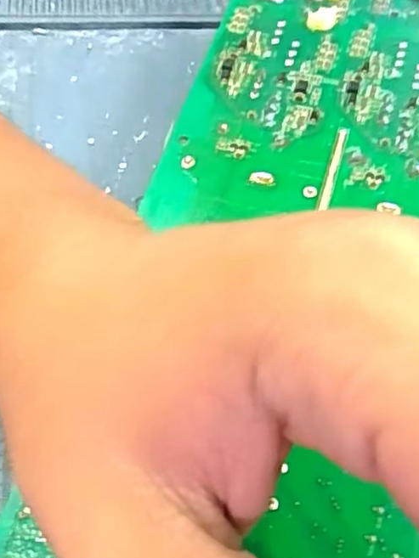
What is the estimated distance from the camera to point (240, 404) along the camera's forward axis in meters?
0.070

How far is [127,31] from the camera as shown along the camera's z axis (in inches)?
12.02

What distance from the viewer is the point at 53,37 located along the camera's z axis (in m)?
0.300

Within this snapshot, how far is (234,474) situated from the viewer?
0.248 feet

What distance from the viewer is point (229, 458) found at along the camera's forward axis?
0.074 m

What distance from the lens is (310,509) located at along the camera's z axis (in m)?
0.104

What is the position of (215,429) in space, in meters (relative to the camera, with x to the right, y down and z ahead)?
(0.001, 0.020, 0.072)

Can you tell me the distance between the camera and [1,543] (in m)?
0.136

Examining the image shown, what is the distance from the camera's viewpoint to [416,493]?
0.054 m

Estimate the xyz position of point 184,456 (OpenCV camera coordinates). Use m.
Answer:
(-0.004, 0.025, 0.075)

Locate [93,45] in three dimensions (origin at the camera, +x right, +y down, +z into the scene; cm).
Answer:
(-5.7, -11.1, 30.0)

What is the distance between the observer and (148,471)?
0.077 m
